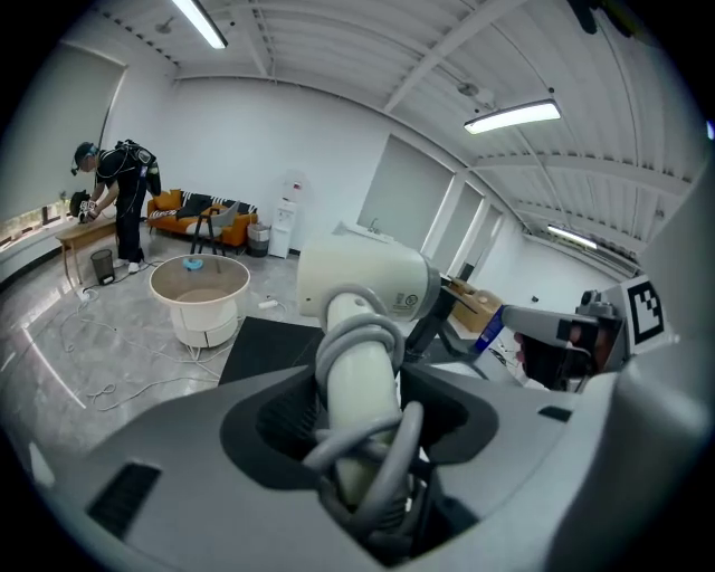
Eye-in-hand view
The point at 372,171 or the point at 476,255, farther from camera?
Answer:
The point at 476,255
How far away from the viewer does the point at 485,308 sit? Use m.
Answer:
Around 2.37 m
For this photo, is the point at 306,189 or the point at 504,263 closer to the camera?
Answer:
The point at 306,189
Please determine how far apart the point at 508,225 and the point at 306,189 are. Use m.
Answer:
Around 4.73 m
please estimate depth for the point at 377,198
Use m.
Answer:
Around 2.60 m
how far is it the point at 485,308 to the point at 504,263
Use m.
Answer:
Around 2.62 m
